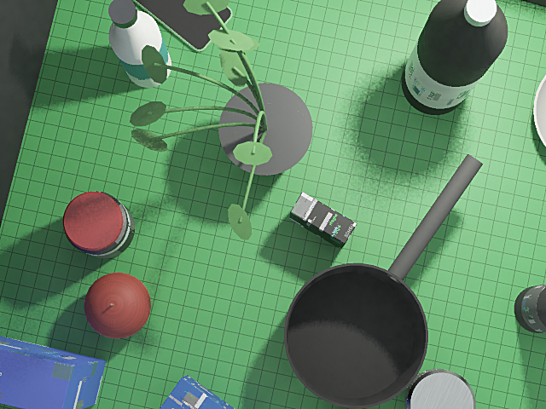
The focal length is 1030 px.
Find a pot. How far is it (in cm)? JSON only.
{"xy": [367, 319], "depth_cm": 129.9}
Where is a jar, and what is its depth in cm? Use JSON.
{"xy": [98, 224], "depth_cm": 122.0}
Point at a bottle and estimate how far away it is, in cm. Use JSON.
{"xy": [134, 39], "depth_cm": 117.1}
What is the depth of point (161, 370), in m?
1.296
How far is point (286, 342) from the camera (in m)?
1.206
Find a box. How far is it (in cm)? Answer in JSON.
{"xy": [322, 220], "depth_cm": 123.6}
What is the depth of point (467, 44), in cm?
107.4
